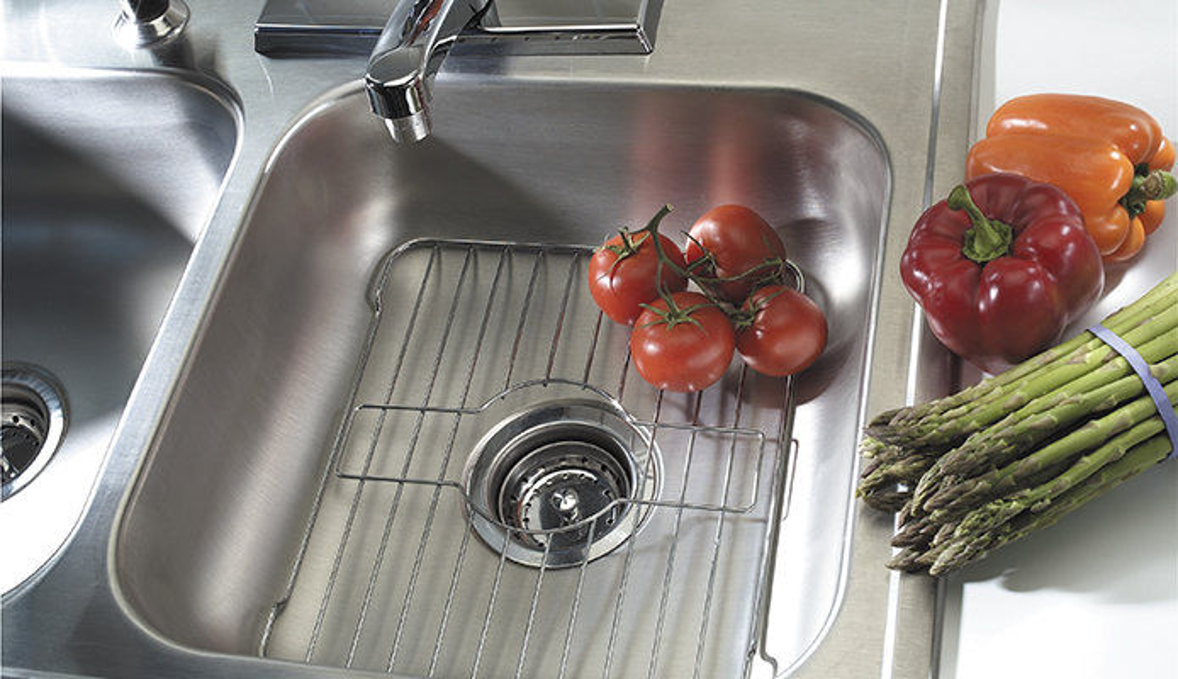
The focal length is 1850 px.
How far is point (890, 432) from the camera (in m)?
0.82
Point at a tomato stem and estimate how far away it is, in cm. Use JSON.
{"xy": [708, 265], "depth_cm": 98.6}
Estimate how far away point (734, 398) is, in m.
1.00
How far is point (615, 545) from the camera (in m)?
0.97
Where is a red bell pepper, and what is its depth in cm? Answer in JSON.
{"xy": [1002, 269], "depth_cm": 84.5}
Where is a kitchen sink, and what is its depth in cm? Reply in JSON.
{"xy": [508, 399], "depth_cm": 103.5}
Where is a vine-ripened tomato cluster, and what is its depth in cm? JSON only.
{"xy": [713, 304], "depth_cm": 96.7}
